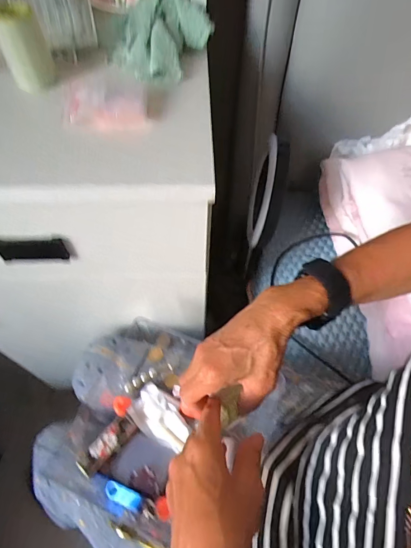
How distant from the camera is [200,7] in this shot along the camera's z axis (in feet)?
1.343

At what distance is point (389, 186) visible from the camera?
50.9 centimetres

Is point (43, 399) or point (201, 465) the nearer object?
point (201, 465)

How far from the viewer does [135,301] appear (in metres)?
0.498

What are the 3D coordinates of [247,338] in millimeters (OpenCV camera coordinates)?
(37, 58, 305)

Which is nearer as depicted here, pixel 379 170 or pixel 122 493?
pixel 122 493

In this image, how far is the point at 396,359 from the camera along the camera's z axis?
0.474 metres

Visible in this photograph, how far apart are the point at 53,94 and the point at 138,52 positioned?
0.102 metres

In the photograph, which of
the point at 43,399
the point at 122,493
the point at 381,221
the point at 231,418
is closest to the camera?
the point at 231,418

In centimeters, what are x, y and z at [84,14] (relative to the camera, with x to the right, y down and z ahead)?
(-14.1, -30.0, 41.5)

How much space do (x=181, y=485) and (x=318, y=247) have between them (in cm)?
52.0

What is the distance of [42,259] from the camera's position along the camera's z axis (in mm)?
388

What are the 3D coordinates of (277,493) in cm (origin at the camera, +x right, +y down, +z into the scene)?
(6.7, 20.6, 31.6)

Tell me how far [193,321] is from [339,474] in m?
0.345

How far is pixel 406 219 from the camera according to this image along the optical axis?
50.4 cm

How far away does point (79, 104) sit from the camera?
32.8 cm

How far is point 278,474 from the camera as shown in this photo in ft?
1.067

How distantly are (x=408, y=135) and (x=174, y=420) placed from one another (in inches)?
21.91

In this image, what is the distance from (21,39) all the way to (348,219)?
48.3 cm

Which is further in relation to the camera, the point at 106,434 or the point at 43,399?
the point at 43,399

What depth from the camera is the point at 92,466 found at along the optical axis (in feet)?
1.298

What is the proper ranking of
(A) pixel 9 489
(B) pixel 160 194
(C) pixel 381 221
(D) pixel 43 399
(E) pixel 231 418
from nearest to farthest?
(B) pixel 160 194
(E) pixel 231 418
(C) pixel 381 221
(A) pixel 9 489
(D) pixel 43 399

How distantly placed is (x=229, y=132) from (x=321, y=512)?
660mm
